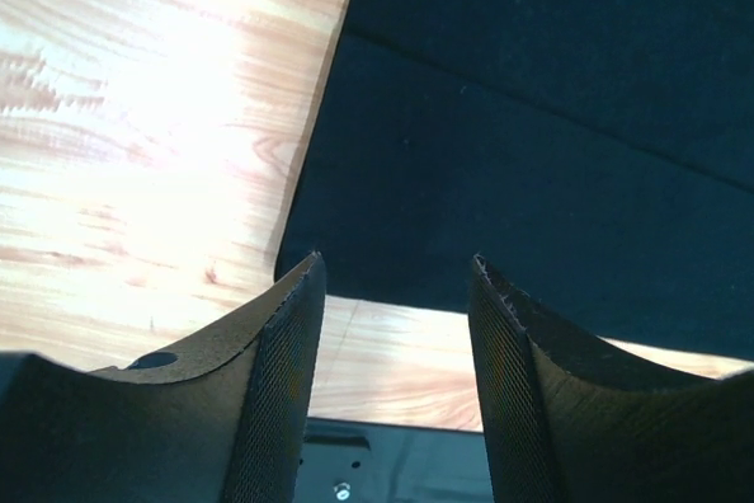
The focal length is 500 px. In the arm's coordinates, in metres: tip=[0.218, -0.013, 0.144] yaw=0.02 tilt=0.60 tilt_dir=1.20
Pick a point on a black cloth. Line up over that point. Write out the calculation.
Black cloth: at (561, 95)
Where the gripper would land: (336, 166)
Error right in the picture ≈ 0.137 m
Error up in the picture ≈ 0.035 m
Picture right, in the arm's axes = (cos(yaw), sin(yaw)) = (cos(0.02), sin(0.02)) = (1.000, 0.020)
Picture up, in the arm's axes = (-sin(yaw), cos(yaw)) = (-0.020, 1.000)
Move = error right × picture right + error up × picture up = 0.137 × (1.000, 0.020) + 0.035 × (-0.020, 1.000) = (0.136, 0.038) m
Target = tip + move = (0.218, -0.013) + (0.136, 0.038) = (0.354, 0.025) m
Length of the move = √(0.136² + 0.038²) = 0.141 m
Lined up already (within 0.02 m)? 0.141 ≥ 0.02, so no
